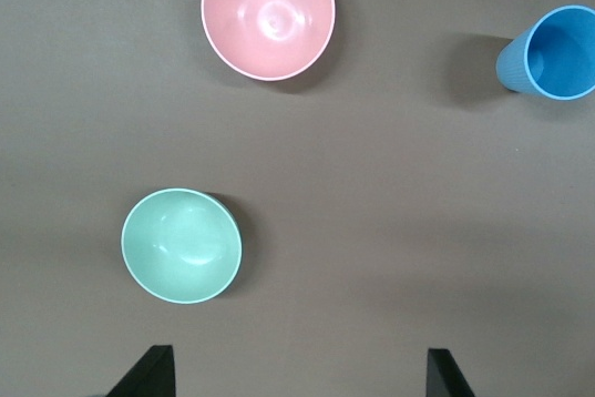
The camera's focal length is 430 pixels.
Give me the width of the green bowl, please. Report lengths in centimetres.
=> approx. 13.2 centimetres
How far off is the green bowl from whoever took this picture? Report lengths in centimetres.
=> approx. 52.7 centimetres
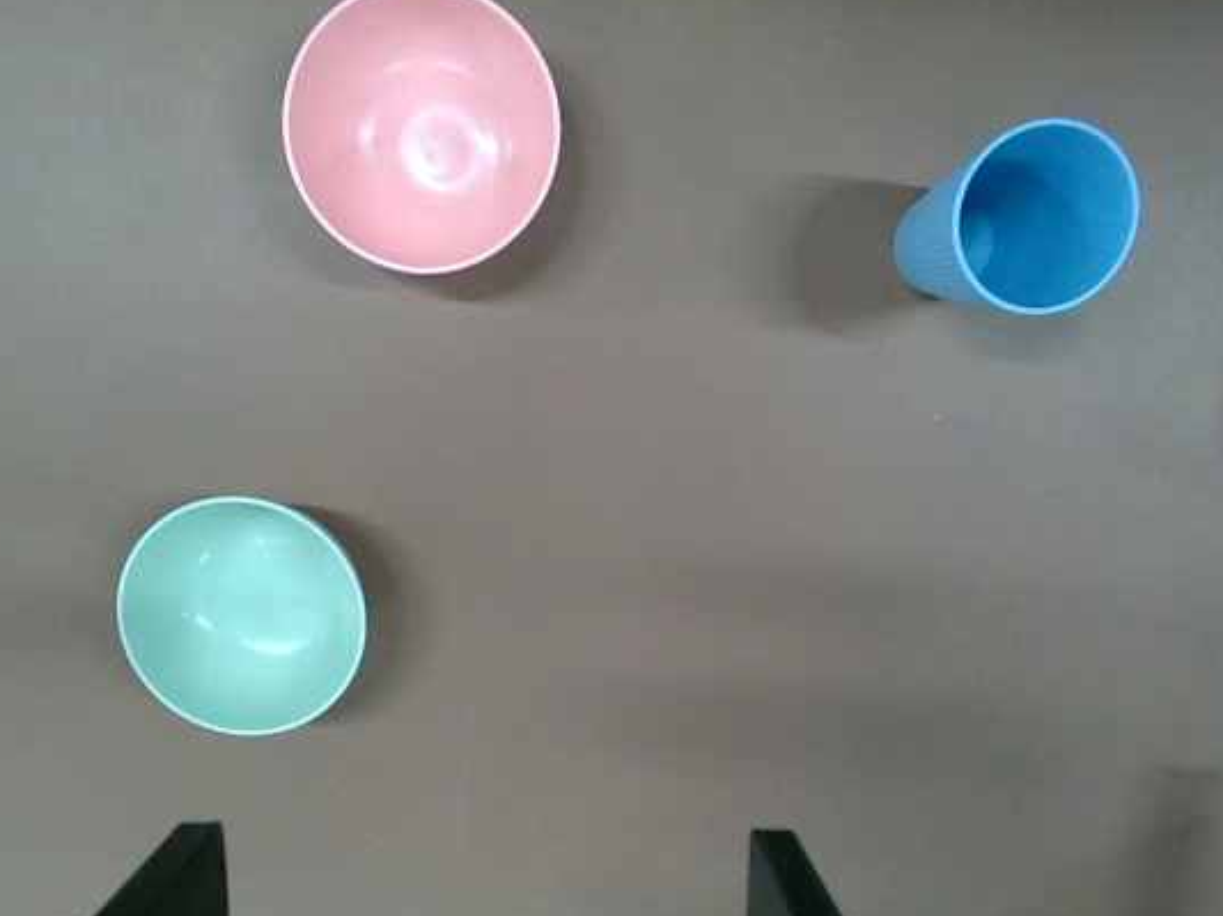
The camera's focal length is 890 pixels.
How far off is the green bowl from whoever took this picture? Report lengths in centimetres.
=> approx. 52.6 centimetres
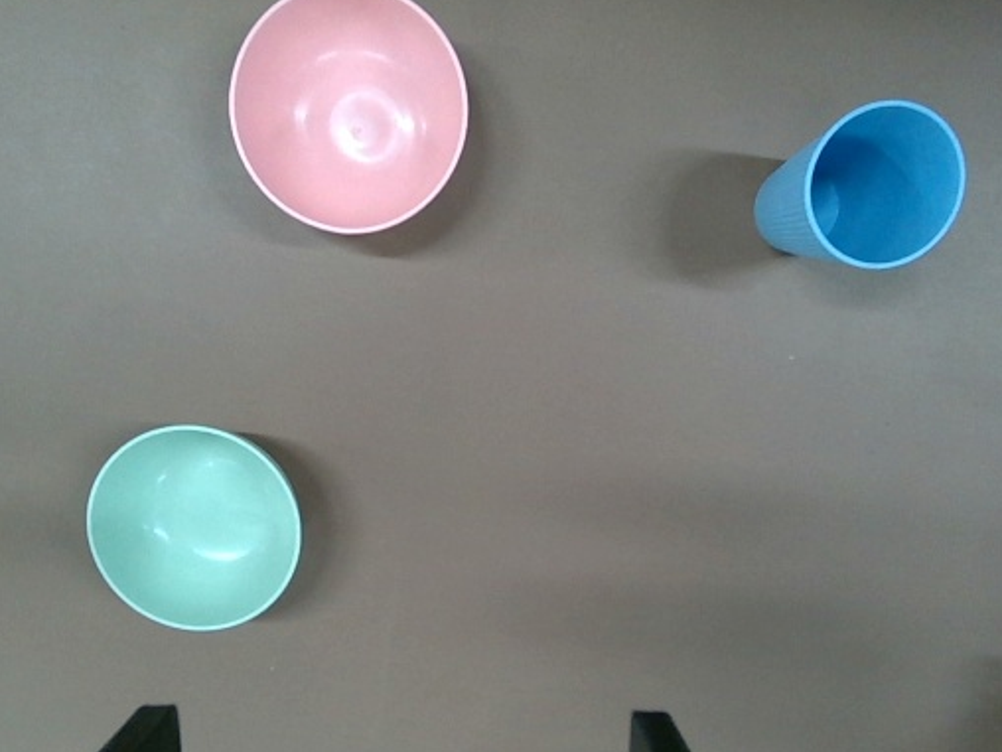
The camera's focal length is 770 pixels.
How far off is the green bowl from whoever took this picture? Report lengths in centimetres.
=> approx. 52.6 centimetres
